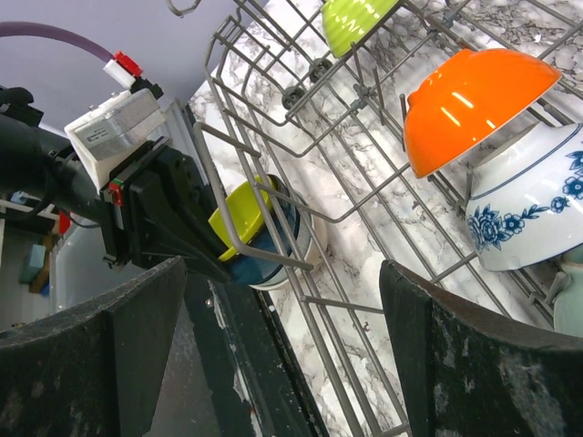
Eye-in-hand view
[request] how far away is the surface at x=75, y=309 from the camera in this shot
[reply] around 94 millimeters
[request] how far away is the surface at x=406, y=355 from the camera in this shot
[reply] around 113 millimeters
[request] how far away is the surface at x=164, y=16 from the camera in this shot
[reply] around 648 millimeters
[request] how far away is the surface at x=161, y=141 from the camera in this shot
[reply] around 292 millimeters
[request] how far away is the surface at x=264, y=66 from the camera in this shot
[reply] around 610 millimeters
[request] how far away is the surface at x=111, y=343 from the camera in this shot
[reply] around 91 millimeters
